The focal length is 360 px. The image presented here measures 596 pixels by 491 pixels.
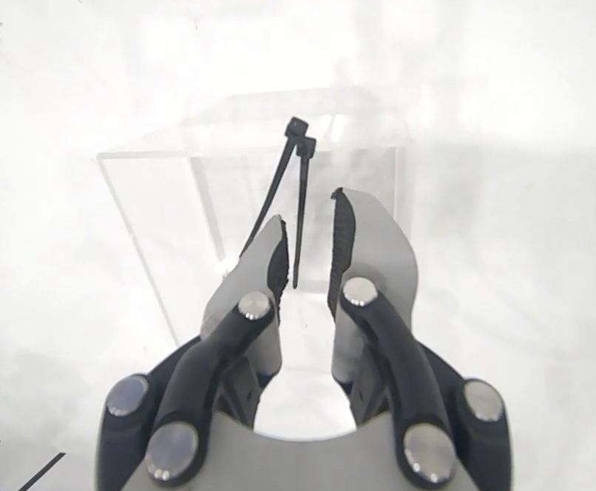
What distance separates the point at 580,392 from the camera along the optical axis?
16.2 centimetres

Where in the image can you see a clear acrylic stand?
(138,234)

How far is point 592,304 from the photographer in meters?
0.133

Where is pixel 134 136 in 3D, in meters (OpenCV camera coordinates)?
(-0.068, -0.047, 0.140)

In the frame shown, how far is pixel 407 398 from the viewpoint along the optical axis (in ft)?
0.226

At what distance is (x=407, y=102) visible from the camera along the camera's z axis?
108 millimetres

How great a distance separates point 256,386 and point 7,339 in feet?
0.914

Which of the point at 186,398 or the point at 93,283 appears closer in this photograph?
the point at 186,398

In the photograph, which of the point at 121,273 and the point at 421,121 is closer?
the point at 421,121

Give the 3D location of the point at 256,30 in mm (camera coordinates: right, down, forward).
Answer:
(-13, -72, 106)

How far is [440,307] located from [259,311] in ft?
0.361

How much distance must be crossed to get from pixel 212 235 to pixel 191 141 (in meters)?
0.045

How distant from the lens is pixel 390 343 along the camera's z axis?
7.1 centimetres

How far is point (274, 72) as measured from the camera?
113 millimetres

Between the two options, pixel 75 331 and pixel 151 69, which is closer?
pixel 151 69

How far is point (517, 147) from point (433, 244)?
0.047 metres

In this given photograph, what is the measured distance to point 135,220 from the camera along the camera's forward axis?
0.546ft

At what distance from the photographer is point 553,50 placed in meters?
0.090
